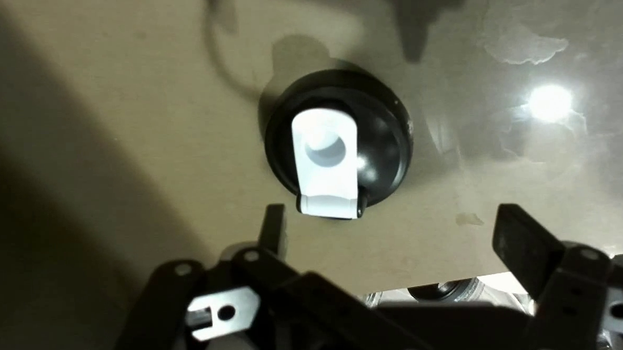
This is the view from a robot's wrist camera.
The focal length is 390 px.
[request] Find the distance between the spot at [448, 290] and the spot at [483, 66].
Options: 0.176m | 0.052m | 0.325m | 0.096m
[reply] 0.325m
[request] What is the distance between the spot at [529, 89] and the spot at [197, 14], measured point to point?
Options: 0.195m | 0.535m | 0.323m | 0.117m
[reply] 0.195m
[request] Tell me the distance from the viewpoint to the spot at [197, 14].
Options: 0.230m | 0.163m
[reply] 0.230m
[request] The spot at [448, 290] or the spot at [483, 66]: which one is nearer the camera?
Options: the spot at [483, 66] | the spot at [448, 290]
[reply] the spot at [483, 66]
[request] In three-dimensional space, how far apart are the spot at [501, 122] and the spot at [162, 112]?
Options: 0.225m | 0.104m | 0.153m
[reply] 0.225m
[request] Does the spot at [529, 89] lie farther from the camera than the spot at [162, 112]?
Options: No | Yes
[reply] No
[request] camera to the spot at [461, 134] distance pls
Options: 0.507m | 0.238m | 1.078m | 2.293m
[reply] 0.238m
